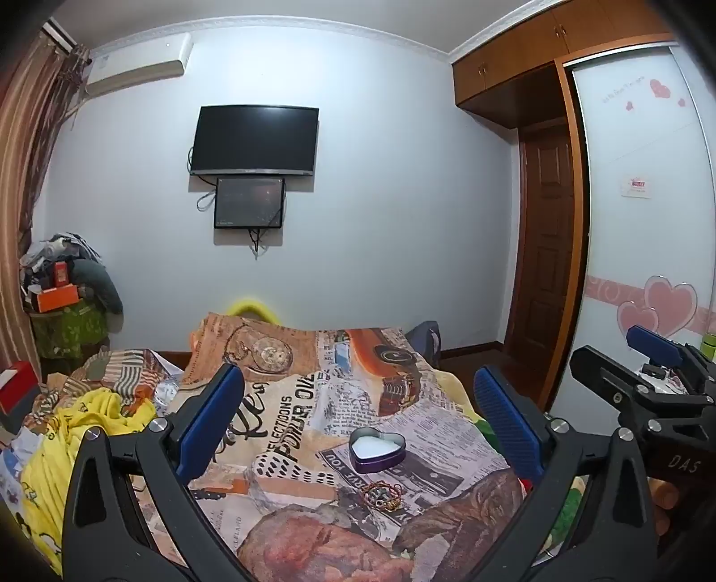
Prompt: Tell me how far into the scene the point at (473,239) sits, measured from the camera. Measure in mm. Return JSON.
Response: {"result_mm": 1987}

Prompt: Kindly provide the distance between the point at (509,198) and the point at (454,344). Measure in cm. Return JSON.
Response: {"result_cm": 134.9}

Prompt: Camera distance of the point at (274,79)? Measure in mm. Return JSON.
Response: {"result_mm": 1310}

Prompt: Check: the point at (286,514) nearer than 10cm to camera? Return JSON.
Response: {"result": false}

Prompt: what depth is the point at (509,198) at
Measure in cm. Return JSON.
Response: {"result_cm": 204.6}

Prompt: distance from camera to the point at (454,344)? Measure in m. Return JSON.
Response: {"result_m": 2.136}

